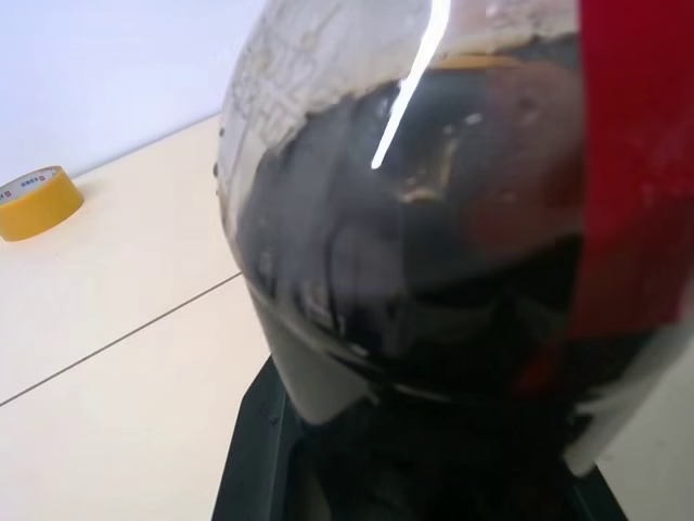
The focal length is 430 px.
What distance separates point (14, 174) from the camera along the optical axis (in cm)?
49.1

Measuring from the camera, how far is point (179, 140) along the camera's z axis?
52.4 cm

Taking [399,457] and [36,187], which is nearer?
[399,457]

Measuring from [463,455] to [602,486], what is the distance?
1.19 inches

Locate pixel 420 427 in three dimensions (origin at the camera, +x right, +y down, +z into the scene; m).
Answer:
(0.010, 0.023, 0.060)

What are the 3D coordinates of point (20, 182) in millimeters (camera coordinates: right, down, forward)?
(-344, -85, 444)

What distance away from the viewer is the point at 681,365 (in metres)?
0.152

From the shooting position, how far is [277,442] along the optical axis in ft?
0.209

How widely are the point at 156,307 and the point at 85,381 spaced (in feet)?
0.182

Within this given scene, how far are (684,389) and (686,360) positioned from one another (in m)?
0.011

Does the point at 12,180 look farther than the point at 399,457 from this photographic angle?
Yes

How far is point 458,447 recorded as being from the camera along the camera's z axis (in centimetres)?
5.9

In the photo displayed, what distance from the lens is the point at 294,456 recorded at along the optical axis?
63mm

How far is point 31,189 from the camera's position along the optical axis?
1.381 ft

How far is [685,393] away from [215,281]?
0.776ft

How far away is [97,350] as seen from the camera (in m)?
0.244

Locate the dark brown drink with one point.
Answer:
[434,250]
